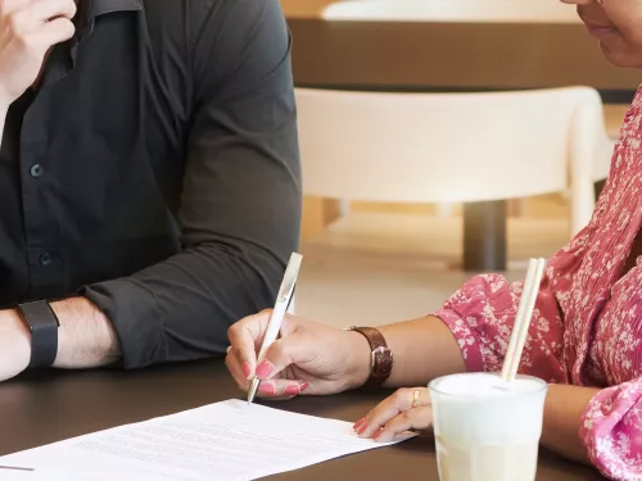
1. is point [524, 400] more distant from the lens than the silver pen at [277, 314]
(Y/N)
N
2. is the tall glass of latte at [487, 458] more distant from the lens than the shirt cuff at [132, 320]
(Y/N)
N
3. is the black wristwatch at [41, 332] more distant from the lens than the white drinking straw at [523, 320]
(Y/N)
Y
4. is point [78, 214] more distant from the lens than the white paper document at [195, 450]
(Y/N)
Y
5. is point [342, 340] more distant from the lens than point [222, 189]
(Y/N)
N
6. Roughly how far is point [524, 400] from the silver pen at [277, 314] in the actual scene, in m? Round it.
Approximately 0.5 m
